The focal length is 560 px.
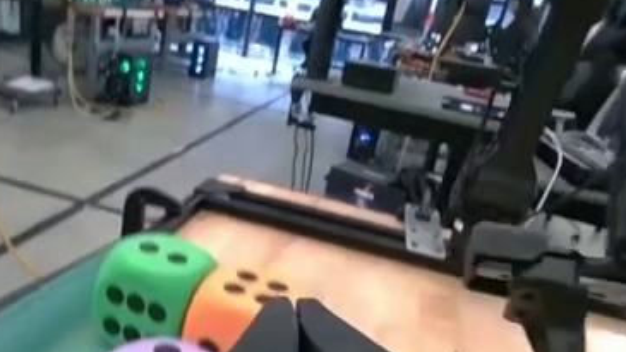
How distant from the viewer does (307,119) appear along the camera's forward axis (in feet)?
4.065

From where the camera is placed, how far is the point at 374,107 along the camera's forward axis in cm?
113.5

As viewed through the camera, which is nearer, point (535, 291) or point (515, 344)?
point (535, 291)

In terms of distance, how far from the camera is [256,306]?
380mm

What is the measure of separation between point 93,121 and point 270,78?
1.845 meters

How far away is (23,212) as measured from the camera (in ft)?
7.988

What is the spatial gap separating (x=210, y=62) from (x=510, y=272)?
17.363 ft

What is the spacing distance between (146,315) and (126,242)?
6.3 cm

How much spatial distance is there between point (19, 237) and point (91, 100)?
2.405 m

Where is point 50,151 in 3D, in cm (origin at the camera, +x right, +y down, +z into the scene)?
(-162.0, -15.3, 326.9)

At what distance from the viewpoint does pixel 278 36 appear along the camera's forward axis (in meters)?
5.089

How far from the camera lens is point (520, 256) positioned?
0.263 meters

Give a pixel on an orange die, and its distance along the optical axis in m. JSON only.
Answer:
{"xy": [235, 309], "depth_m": 0.379}

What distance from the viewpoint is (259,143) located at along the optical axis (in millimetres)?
4403

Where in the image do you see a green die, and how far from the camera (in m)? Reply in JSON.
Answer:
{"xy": [151, 292], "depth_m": 0.393}

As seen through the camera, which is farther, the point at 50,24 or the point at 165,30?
the point at 165,30

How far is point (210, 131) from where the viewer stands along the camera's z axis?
444.6 cm

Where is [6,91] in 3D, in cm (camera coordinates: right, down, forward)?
(-227.6, -63.2, 391.0)
